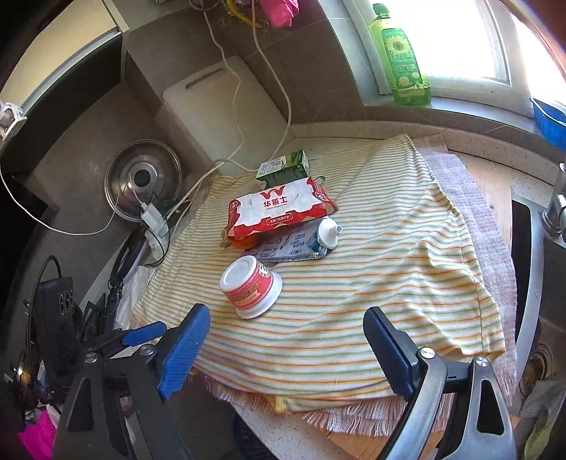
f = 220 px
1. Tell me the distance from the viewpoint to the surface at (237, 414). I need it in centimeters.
21.1 centimeters
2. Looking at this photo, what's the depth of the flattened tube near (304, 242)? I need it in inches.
11.3 inches
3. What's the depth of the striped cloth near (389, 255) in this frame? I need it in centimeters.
22.0 centimeters
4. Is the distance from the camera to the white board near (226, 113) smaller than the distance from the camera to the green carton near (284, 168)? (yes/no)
No
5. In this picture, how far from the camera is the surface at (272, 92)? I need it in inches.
21.8 inches
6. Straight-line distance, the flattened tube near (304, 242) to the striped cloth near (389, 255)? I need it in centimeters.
11.3 centimeters
